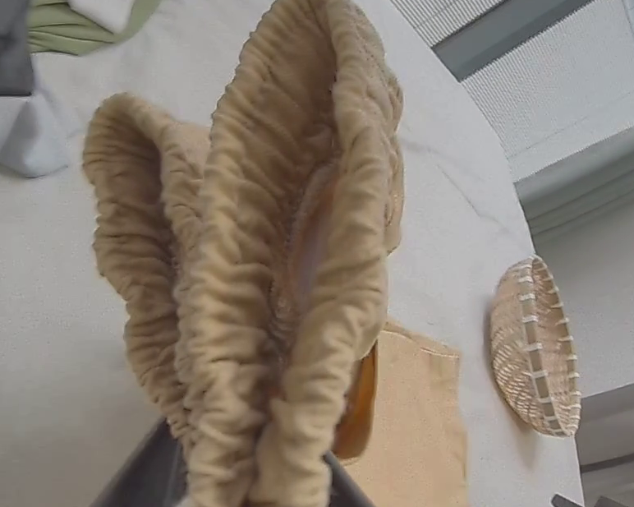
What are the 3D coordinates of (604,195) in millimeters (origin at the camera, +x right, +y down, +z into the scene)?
(1287, -211, 1752)

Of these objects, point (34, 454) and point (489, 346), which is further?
point (489, 346)

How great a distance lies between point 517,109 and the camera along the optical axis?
4.918 ft

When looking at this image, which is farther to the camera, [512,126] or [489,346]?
[512,126]

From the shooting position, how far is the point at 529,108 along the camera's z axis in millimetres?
1493

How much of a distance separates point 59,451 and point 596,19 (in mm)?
1687

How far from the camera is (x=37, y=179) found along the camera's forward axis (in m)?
0.177

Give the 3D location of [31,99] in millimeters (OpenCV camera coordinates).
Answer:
(-120, -64, 145)

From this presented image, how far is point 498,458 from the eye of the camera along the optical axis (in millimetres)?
510

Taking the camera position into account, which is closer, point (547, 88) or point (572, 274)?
point (547, 88)

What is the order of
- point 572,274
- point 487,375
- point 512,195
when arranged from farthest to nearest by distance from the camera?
point 572,274 → point 512,195 → point 487,375

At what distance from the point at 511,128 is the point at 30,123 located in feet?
5.659

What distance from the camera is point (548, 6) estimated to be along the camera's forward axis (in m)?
1.153

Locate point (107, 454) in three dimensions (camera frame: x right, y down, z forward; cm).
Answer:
(-9.1, 9.5, 17.2)

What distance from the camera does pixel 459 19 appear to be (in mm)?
1295

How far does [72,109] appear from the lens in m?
0.202

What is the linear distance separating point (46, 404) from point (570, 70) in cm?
172.5

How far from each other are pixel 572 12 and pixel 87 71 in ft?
4.880

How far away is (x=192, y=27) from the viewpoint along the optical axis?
12.30 inches

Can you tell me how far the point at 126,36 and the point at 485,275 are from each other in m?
0.643

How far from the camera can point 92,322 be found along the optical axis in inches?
7.27

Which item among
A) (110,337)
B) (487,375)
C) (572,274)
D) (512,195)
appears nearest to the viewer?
(110,337)

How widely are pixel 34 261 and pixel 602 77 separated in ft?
5.970
